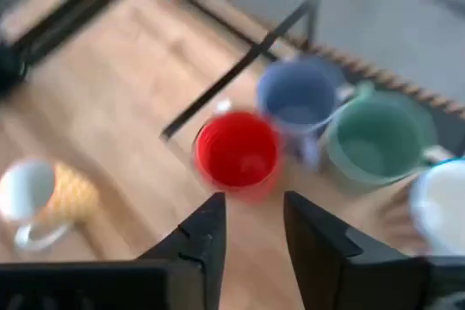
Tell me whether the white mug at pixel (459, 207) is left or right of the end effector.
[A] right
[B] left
[A]

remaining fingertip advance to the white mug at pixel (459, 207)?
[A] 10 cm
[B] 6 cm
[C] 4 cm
[A]

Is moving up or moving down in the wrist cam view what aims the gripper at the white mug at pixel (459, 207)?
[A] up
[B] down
[B]

